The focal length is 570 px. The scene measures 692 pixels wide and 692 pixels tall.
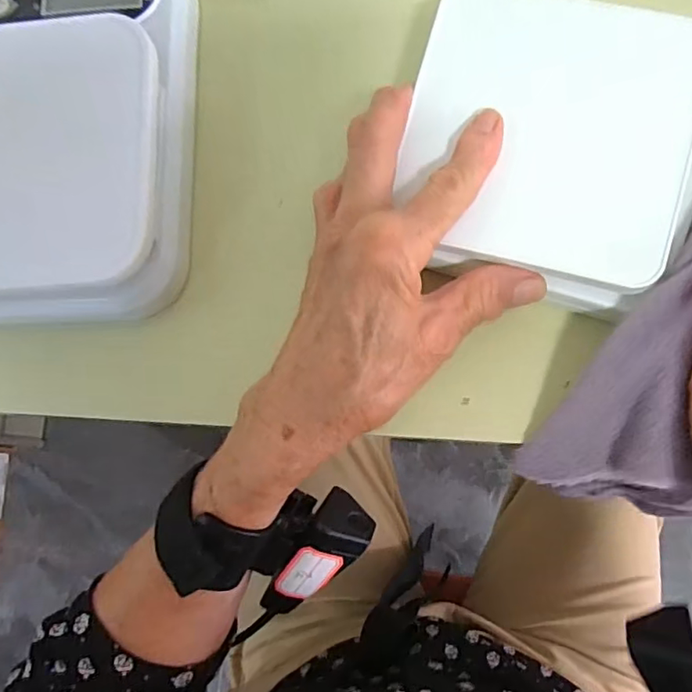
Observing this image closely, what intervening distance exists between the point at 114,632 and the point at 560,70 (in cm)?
32.6

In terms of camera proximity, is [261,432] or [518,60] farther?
[518,60]

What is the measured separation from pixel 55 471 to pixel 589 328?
1144 mm

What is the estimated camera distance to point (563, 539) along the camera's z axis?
1.494ft

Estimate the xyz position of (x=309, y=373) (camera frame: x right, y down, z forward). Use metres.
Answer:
(-0.013, 0.012, 0.228)

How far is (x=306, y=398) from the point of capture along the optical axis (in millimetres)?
228

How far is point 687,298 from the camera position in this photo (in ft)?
0.738

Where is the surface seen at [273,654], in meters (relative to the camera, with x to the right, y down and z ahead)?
(-0.059, 0.261, 0.463)

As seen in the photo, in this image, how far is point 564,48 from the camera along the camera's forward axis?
0.261 metres

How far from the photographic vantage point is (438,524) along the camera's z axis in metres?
0.947

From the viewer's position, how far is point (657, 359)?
8.66 inches

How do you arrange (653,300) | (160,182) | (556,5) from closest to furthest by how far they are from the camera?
1. (653,300)
2. (556,5)
3. (160,182)

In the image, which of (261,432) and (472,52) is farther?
(472,52)

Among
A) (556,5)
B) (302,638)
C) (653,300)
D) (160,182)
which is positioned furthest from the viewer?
(302,638)

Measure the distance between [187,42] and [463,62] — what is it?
151 millimetres

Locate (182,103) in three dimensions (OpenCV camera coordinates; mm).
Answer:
(-81, -122, 324)

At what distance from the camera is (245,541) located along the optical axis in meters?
0.250

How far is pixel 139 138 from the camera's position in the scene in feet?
0.998

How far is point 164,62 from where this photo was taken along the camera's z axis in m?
0.317

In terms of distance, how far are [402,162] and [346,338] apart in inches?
3.71

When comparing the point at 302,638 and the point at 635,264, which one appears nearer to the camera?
the point at 635,264

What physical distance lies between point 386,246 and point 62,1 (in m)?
0.250

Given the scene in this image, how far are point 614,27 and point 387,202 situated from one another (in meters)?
0.129
